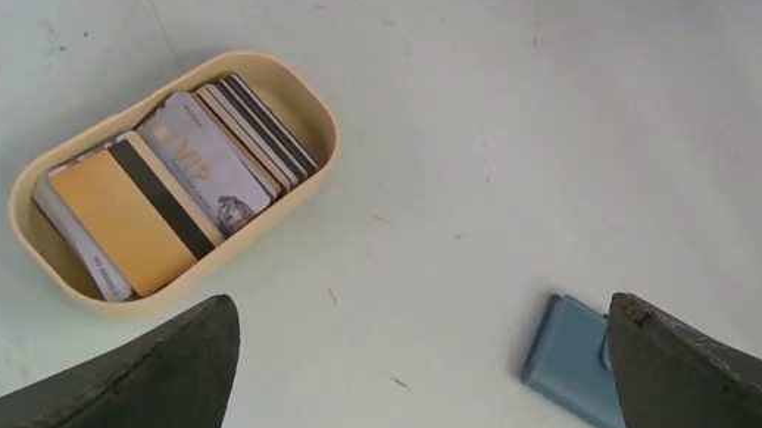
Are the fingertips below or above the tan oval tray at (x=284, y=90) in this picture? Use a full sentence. In the picture, the fingertips are below the tan oval tray at (x=284, y=90).
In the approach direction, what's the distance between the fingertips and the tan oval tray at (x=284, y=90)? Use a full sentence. Looking down the gripper's axis, the fingertips are behind the tan oval tray by 10.1 in.
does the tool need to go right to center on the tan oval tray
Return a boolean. false
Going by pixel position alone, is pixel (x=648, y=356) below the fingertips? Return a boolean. True.
